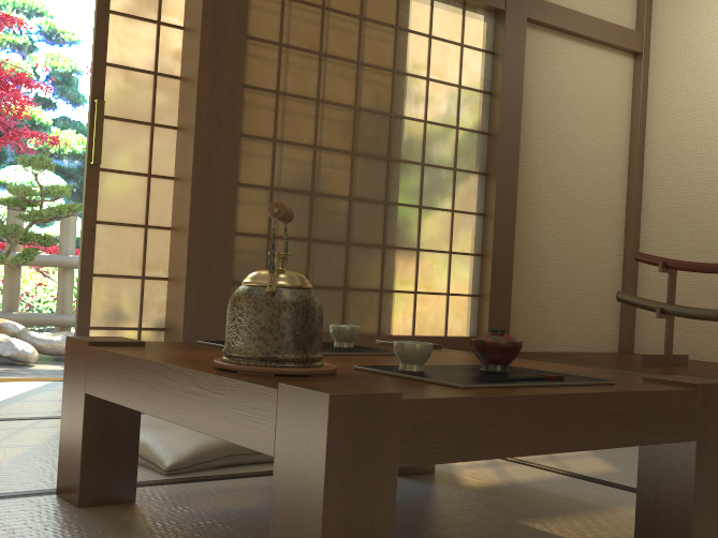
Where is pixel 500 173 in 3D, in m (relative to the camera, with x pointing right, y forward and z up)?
(0.86, 5.81, 0.59)

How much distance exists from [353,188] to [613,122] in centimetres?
228

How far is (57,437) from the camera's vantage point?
278cm

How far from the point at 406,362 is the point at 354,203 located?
11.6ft

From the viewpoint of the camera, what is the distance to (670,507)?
186cm

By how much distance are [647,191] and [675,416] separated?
5.11 m

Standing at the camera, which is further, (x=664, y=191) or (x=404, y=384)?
(x=664, y=191)

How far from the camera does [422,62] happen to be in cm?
553

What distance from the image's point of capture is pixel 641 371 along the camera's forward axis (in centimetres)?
499

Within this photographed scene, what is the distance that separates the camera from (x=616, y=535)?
2026 millimetres

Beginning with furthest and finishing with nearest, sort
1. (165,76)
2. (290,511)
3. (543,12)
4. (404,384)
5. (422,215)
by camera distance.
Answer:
1. (543,12)
2. (422,215)
3. (165,76)
4. (404,384)
5. (290,511)

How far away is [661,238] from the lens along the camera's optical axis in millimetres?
6513

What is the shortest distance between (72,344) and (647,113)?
215 inches

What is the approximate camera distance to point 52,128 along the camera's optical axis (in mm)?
10466

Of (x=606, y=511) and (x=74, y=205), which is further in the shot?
(x=74, y=205)

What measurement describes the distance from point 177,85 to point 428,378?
11.2 feet

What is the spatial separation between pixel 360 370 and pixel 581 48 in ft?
16.6

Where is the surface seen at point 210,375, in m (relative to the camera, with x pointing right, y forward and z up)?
(-0.24, 1.56, -0.18)

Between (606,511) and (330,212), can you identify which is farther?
(330,212)

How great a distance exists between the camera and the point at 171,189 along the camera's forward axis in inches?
185

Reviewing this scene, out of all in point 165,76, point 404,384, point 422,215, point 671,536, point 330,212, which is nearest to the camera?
point 404,384

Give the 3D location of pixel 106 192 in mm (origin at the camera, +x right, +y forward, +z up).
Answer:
(-1195, 4502, 364)

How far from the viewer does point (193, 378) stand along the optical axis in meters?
1.61
